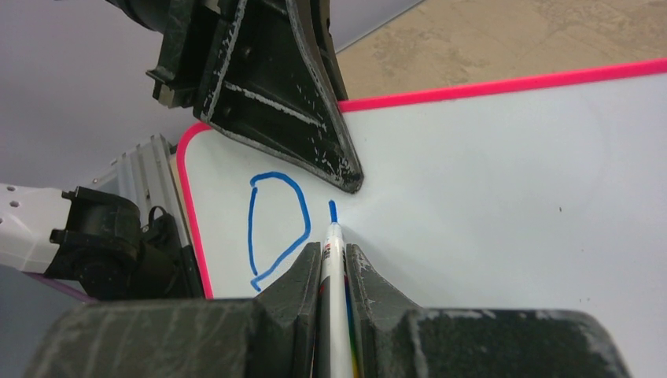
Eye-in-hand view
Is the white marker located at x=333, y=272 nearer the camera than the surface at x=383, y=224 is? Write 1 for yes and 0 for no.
1
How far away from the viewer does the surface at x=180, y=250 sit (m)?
~0.445 m
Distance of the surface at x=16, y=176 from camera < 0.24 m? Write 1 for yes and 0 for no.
0
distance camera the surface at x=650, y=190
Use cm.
~13.8 cm
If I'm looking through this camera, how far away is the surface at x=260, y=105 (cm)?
~16.1 cm
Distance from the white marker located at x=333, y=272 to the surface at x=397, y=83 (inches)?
~18.0 in
